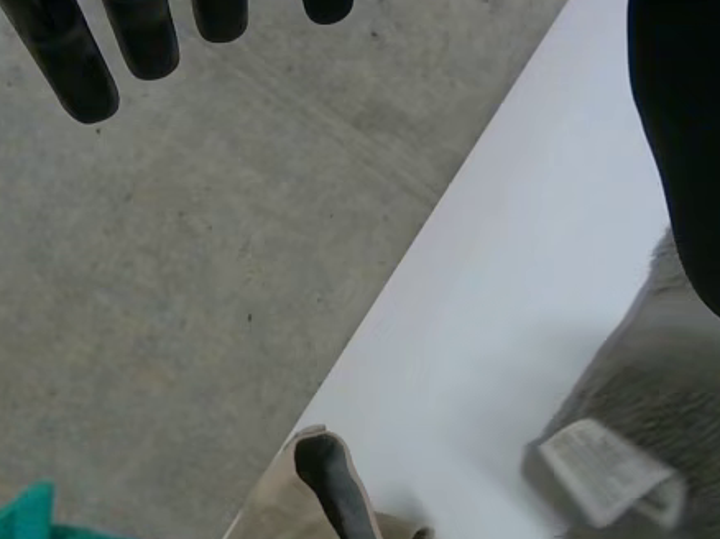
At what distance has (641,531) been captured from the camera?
0.227m

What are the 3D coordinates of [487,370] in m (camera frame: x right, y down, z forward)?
(0.075, 0.059, 0.381)

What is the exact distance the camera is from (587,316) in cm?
32.6

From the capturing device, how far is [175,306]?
628 mm

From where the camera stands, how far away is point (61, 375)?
0.608m

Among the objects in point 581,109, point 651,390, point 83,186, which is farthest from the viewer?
point 83,186

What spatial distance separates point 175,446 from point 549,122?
0.463m

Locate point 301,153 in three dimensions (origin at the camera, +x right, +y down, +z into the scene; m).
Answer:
(-0.059, -0.116, 0.646)

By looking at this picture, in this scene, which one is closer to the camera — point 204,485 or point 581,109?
point 581,109

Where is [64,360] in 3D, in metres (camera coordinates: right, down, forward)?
(-0.282, 0.087, 0.607)

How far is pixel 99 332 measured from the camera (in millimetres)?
613

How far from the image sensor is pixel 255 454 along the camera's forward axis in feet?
2.156

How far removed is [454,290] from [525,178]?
0.103 meters

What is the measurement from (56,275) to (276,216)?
0.709 feet

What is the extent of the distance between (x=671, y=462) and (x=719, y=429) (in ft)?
0.067

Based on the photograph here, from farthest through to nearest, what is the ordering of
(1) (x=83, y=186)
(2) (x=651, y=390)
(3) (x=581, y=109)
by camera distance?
(1) (x=83, y=186), (3) (x=581, y=109), (2) (x=651, y=390)

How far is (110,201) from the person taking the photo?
0.607 meters

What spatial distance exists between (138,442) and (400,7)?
20.12 inches

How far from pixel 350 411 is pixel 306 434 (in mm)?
250

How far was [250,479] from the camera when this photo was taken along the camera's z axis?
2.160 ft

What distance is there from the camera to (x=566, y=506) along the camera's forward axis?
26.3cm

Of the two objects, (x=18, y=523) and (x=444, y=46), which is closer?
(x=18, y=523)

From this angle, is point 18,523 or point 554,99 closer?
point 18,523
